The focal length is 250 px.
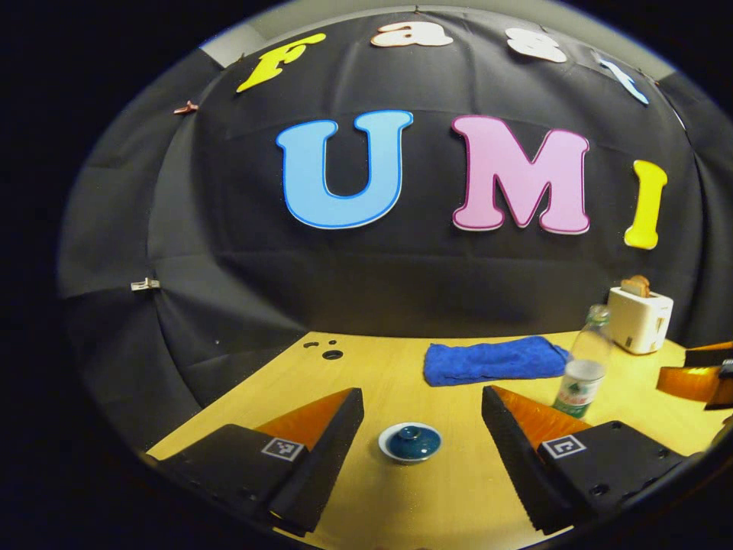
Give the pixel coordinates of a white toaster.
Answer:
(639, 319)

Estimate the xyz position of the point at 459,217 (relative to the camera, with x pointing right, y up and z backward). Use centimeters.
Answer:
(20.0, 14.6, -49.6)

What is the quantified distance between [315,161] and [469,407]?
2.190 feet

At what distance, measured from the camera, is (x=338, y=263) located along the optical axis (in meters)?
0.614

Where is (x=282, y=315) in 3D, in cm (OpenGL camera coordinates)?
(-26.6, -13.8, -72.8)

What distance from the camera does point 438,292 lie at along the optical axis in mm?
578

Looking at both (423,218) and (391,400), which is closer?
(391,400)

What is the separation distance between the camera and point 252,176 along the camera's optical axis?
1.872 ft

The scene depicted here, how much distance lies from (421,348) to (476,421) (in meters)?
0.310

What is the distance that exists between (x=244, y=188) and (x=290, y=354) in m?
0.536

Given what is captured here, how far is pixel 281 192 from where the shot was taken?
57.0 cm

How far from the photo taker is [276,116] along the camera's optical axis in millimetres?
507

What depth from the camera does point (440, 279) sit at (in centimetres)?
56.3

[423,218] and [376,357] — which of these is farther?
[376,357]

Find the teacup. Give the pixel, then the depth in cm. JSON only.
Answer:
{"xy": [410, 443], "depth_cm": 22.4}

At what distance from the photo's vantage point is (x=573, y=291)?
1.542ft

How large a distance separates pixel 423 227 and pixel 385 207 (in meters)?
0.098

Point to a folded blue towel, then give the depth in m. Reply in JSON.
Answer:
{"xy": [493, 360], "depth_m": 0.453}

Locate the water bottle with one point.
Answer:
(583, 363)

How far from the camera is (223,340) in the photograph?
69.9 centimetres

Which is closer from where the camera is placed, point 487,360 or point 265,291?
point 487,360
